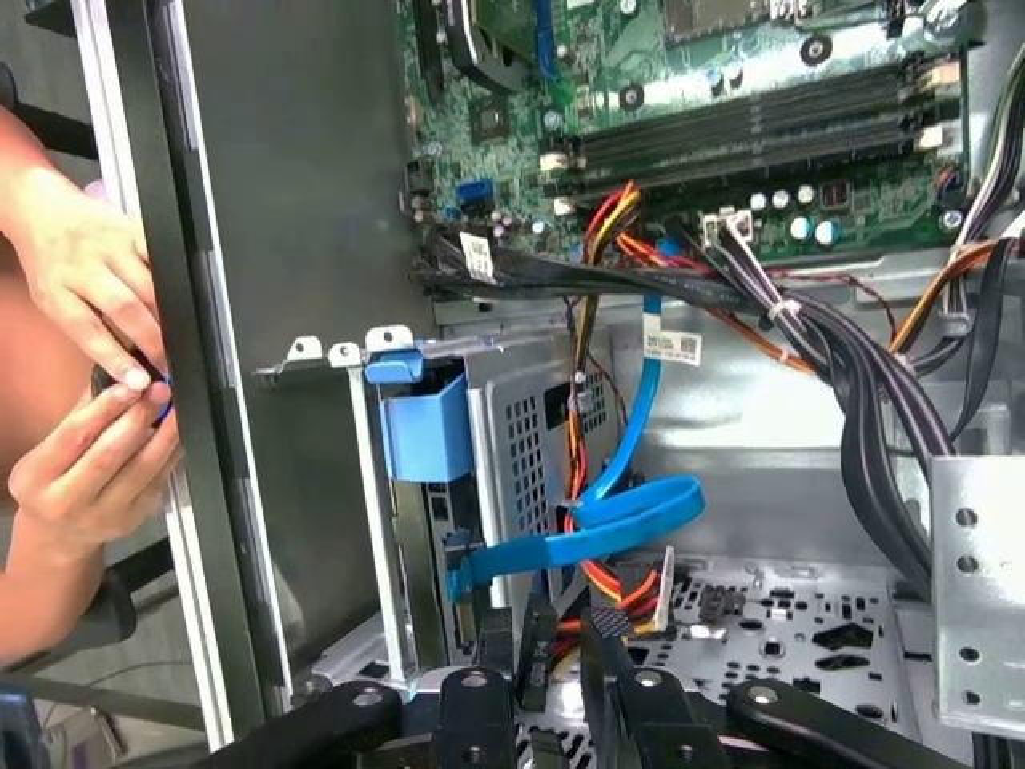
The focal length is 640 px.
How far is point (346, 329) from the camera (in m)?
0.280
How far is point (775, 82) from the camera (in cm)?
25.7
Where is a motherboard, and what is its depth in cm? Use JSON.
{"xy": [806, 119], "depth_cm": 24.8}
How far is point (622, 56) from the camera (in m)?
0.283
